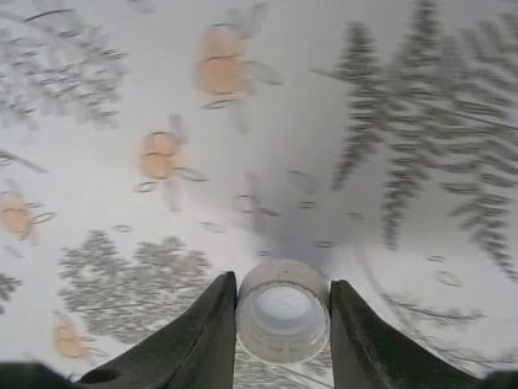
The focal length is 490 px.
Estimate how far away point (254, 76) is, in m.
0.14
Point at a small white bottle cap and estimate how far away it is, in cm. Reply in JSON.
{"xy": [283, 294], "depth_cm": 14.3}
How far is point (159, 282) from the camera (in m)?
0.18
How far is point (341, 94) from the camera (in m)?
0.14
